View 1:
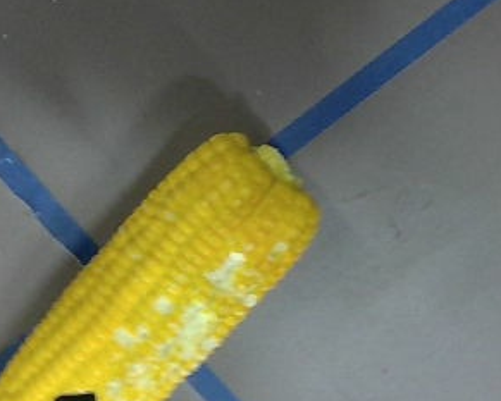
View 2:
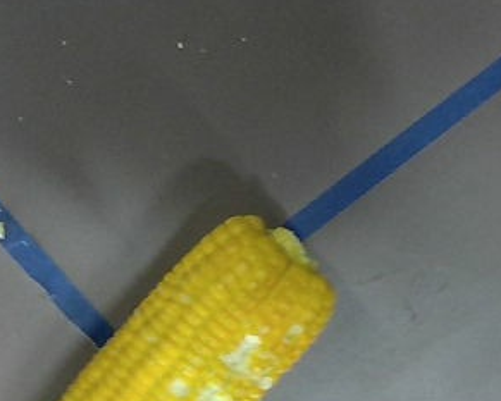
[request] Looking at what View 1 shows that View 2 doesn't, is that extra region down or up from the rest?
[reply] down
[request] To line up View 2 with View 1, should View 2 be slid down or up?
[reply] up
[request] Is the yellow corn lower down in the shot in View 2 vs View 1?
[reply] yes
